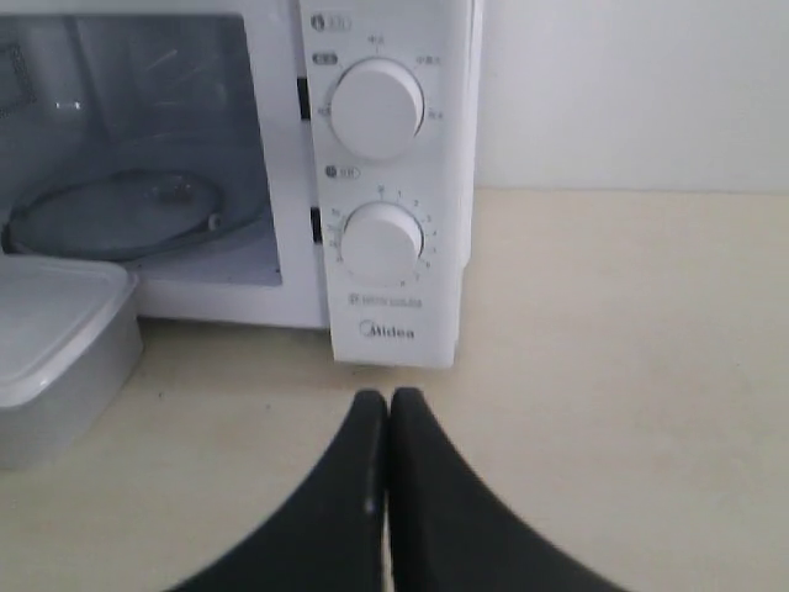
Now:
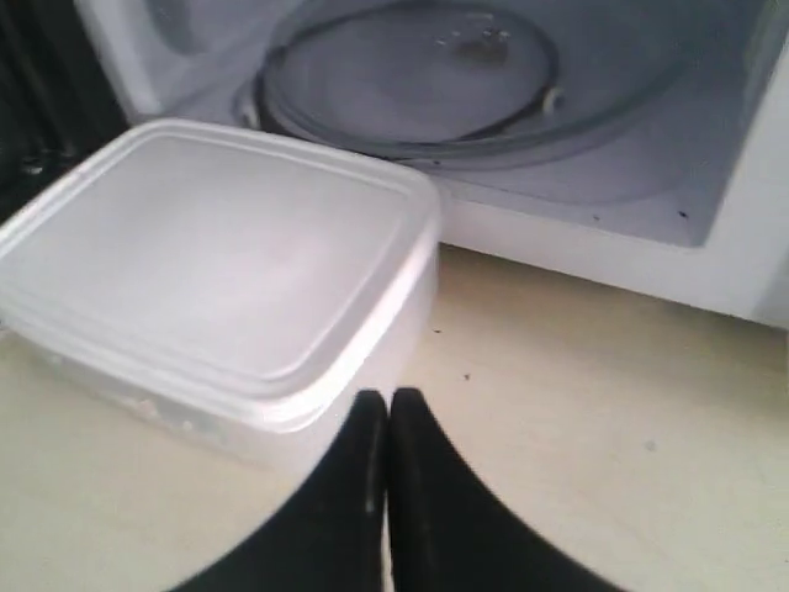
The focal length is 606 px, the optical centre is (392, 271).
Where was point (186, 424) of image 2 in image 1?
out of view
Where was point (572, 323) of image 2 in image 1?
[232, 349]
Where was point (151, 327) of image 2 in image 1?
out of view
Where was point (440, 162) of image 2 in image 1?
[142, 264]
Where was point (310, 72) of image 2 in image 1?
[46, 219]
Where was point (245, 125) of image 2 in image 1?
out of view
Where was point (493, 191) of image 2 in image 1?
[172, 275]
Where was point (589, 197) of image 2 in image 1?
[230, 270]
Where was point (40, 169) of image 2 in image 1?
out of view
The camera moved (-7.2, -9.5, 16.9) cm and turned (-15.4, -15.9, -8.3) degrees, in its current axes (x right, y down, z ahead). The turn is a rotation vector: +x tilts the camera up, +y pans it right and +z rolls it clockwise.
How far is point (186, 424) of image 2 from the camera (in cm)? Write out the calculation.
Match in image 1: out of view, so can't triangulate
Depth ≈ 25.9 cm
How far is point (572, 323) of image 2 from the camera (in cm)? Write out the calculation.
Match in image 1: (232, 349)
Lens distortion: small
With the camera's turn undone = (232, 349) rotated by (15.4, 15.9, 8.3) degrees = (406, 174)
Parallax in x = 406 - 572 = -166 px
Pixels from centre = 406 - 392 = 14 px
Depth = (focal length × move right - pixels from centre × move ahead) / parallax = (606 × (-7.2) - 14 × 16.9) / (-166) = (-4363.2 - 236.6) / (-166) = -4599.8 / (-166) = 27.7 cm
